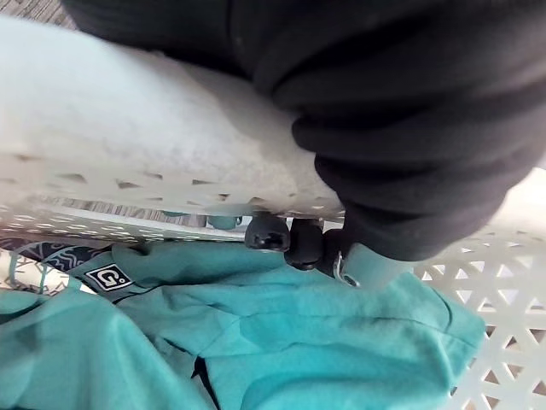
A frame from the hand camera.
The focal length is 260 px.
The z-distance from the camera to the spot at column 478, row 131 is 47 millimeters.
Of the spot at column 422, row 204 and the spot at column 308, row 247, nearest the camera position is the spot at column 422, row 204.
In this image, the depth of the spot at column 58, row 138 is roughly 62 millimeters.
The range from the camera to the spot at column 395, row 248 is 88 millimeters.
